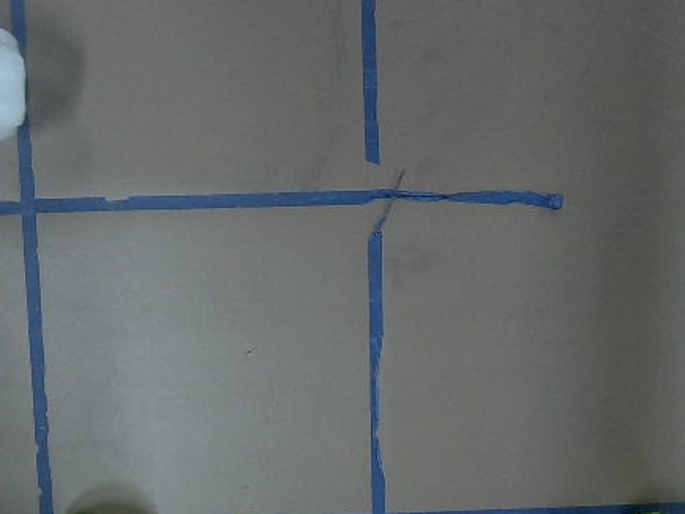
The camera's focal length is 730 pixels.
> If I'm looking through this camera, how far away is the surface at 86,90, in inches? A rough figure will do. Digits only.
21
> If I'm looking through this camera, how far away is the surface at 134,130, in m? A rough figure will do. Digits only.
0.52
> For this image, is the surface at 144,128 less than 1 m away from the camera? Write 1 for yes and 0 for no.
1
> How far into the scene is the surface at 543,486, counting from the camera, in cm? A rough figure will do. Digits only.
53
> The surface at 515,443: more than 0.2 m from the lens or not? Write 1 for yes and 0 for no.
1
